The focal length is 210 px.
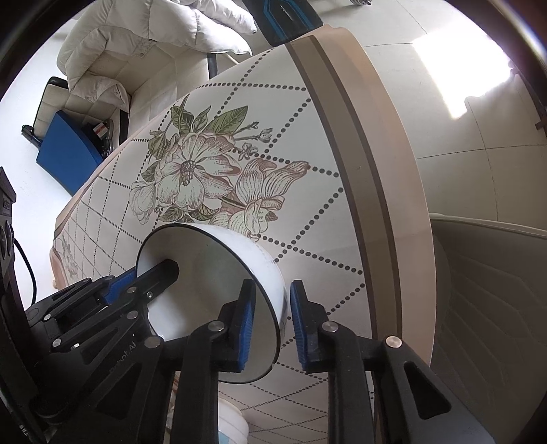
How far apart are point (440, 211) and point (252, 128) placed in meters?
0.85

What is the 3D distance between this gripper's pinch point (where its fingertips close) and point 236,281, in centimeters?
3.5

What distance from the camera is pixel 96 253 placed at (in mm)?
261

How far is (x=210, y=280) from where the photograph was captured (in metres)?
0.16

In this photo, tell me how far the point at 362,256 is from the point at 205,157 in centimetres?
13.7

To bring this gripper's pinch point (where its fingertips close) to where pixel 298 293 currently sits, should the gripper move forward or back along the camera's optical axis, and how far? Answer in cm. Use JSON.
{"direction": "back", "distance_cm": 2.5}

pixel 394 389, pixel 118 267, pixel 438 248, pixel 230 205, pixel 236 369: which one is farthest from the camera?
pixel 438 248

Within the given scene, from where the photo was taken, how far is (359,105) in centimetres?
11.0

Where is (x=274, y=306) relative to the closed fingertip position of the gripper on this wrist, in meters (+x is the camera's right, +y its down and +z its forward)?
(0.000, 0.000, -0.031)

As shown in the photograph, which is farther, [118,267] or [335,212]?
[118,267]

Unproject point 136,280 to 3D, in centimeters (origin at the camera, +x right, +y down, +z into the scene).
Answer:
(-8.6, 3.1, 11.2)

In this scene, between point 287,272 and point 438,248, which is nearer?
point 287,272

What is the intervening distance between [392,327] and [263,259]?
0.11 meters

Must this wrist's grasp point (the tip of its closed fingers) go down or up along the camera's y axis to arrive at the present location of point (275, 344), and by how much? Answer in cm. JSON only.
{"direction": "down", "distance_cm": 2.2}

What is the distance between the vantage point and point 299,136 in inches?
5.06

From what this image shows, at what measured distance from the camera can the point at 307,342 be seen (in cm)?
7.1

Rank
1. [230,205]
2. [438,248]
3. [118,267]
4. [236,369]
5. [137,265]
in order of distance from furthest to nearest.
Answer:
[438,248] > [118,267] > [230,205] > [137,265] > [236,369]

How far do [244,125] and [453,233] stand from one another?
0.36 metres

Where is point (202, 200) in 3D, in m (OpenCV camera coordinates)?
(-0.056, -0.025, 0.163)

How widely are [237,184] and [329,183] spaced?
0.07 metres

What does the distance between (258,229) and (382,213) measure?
0.09 m

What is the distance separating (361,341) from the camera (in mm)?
71

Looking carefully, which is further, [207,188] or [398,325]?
[207,188]

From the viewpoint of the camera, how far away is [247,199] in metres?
0.15

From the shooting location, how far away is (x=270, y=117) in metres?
0.13

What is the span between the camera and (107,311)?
0.08 m

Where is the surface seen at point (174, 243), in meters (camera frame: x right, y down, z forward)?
(-0.066, 0.008, 0.132)
